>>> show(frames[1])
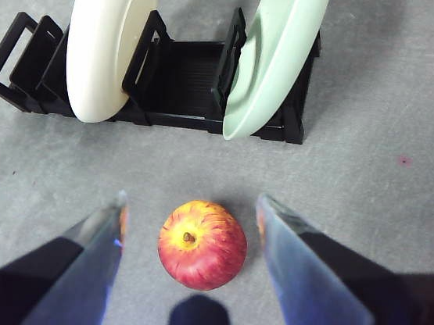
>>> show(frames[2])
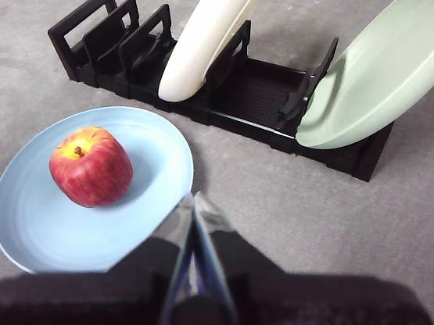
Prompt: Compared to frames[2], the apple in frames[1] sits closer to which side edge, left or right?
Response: right

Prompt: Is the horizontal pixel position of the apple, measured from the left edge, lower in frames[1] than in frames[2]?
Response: no

